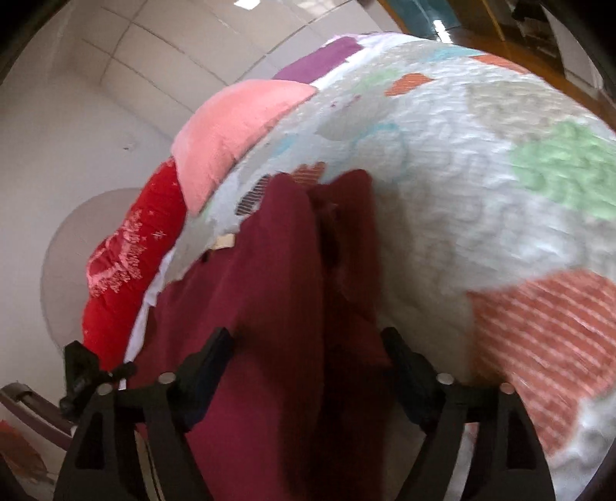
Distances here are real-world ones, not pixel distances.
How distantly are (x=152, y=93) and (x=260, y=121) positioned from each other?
6.574 ft

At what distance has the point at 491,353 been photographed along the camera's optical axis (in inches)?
2.61

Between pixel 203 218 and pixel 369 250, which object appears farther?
pixel 203 218

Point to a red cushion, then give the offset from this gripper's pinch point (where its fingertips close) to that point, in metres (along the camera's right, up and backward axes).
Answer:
(130, 262), offset (-0.475, 0.042, -0.393)

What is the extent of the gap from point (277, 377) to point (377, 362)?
0.142ft

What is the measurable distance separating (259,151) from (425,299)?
1.379 feet

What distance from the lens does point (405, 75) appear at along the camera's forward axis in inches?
7.58

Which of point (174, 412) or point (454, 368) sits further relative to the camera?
point (454, 368)

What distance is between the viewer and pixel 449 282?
94 millimetres

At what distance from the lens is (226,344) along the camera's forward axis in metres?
0.10

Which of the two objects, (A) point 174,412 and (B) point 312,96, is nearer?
(A) point 174,412

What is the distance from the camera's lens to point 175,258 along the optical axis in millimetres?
498

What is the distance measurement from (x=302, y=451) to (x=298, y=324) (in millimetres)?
59

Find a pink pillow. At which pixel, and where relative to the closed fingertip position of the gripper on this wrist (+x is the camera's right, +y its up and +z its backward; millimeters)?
(239, 130), offset (-140, 326, -310)

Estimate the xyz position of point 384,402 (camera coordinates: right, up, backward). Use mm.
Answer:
(35, -59, -85)

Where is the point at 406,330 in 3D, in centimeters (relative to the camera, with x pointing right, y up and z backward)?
(4.8, -3.1, -10.0)

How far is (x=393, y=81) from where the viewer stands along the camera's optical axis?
203mm

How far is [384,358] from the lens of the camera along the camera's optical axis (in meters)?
0.09

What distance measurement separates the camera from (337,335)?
4.11 inches
